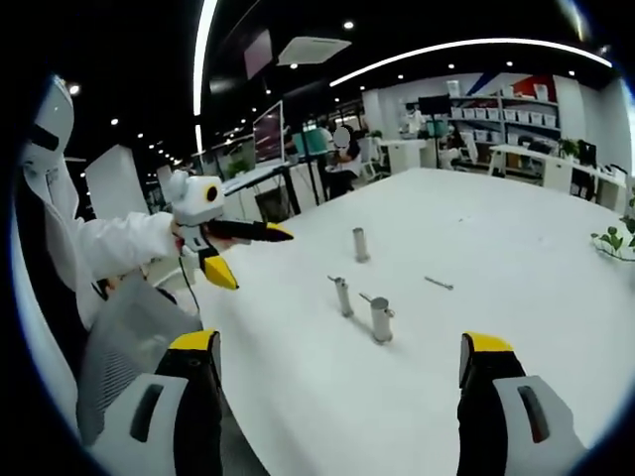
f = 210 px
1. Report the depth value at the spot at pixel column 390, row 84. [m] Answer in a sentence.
From the viewpoint of this photo, the spot at pixel column 390, row 84 is 4.586 meters away.
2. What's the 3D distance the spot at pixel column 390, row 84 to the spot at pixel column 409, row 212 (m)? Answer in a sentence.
The segment joining the spot at pixel column 390, row 84 and the spot at pixel column 409, row 212 has a length of 6.157 meters.
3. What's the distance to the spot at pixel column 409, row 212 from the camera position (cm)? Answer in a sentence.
The camera is separated from the spot at pixel column 409, row 212 by 55.2 centimeters.
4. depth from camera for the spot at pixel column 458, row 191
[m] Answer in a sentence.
The estimated depth of the spot at pixel column 458, row 191 from the camera is 0.636 meters.
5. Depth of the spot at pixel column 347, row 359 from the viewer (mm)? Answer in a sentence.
The spot at pixel column 347, row 359 is at a depth of 221 millimeters.
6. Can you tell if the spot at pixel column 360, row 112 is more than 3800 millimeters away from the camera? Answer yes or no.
Yes
